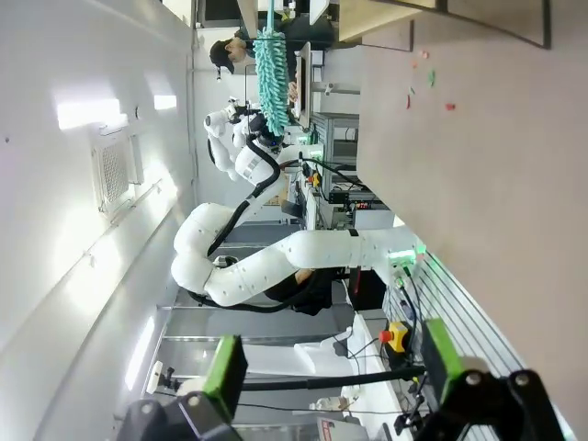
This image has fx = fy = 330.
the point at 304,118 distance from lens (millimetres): 2134
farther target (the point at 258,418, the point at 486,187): point at 258,418
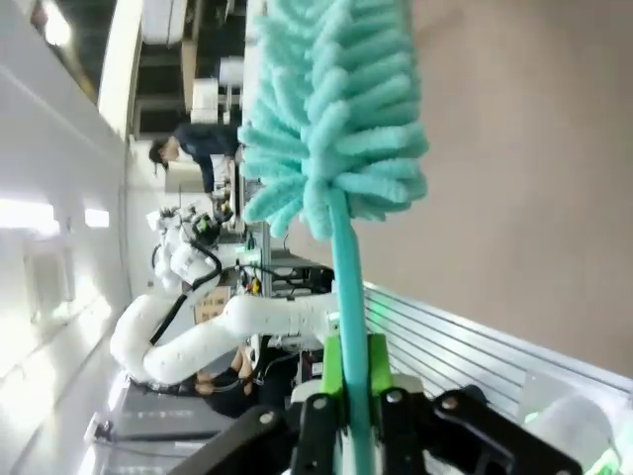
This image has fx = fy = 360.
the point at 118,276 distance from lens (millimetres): 4513
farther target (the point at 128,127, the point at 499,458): point at 128,127
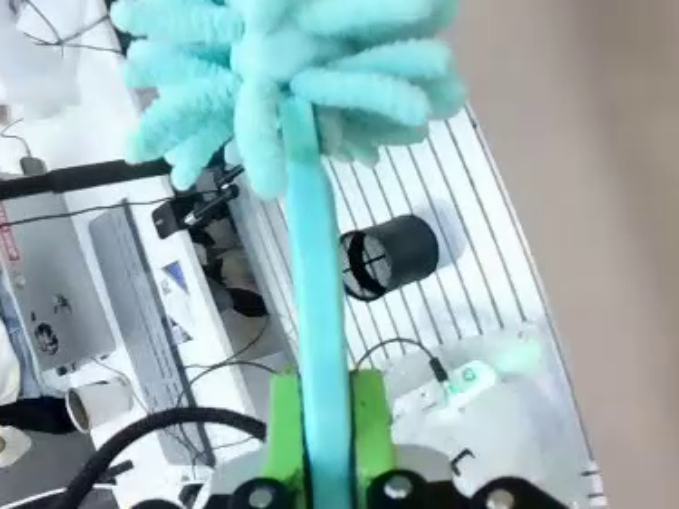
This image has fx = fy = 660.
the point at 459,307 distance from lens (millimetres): 735
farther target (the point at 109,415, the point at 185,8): point at 109,415
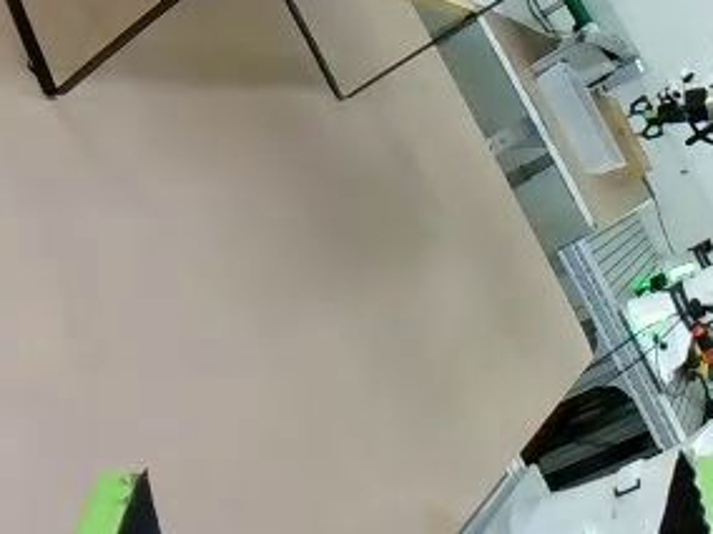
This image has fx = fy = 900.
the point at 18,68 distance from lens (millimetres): 500
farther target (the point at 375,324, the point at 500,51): point at 500,51
